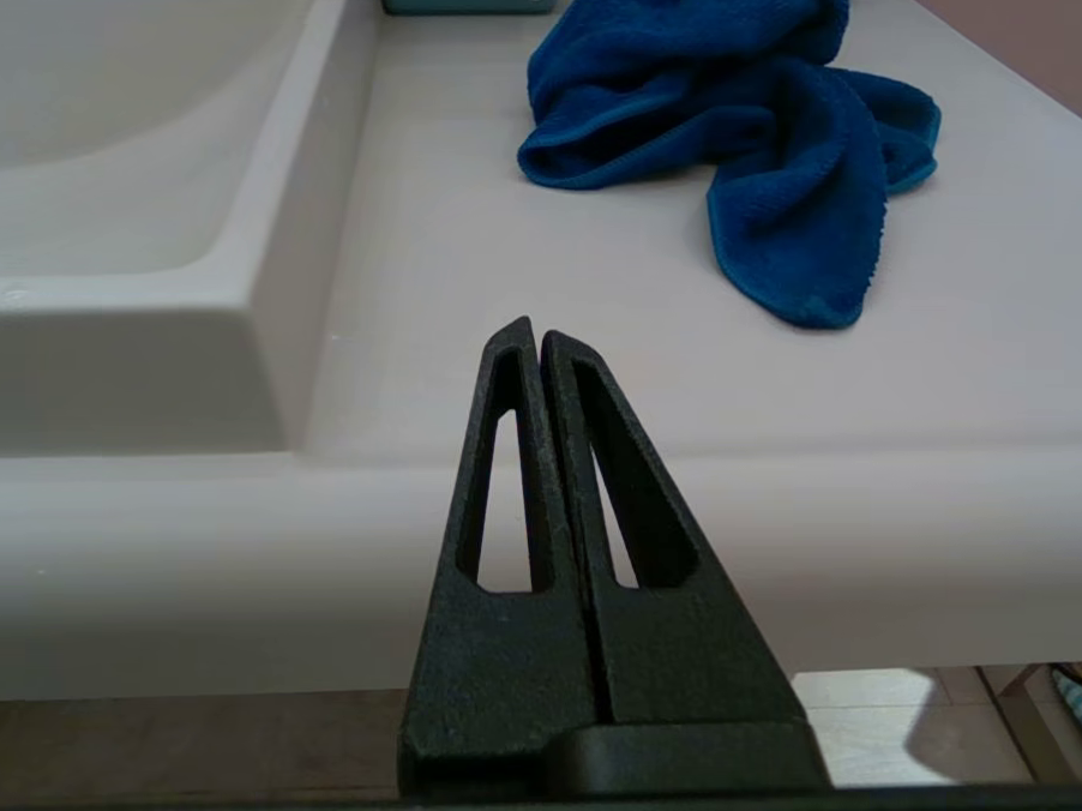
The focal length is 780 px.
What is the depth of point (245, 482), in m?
0.220
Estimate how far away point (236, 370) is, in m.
0.211
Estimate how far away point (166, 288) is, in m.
0.200
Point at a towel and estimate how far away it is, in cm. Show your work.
Pixel: (738, 102)
Opposite edges: (570, 2), (910, 190)
Apparent span = sqrt((910 - 570)**2 + (190 - 2)**2) = 389 px
True span ~ 17.8 cm
Depth = focal length * true span / apparent span = 780 * 17.8 / 389 = 35.7 cm
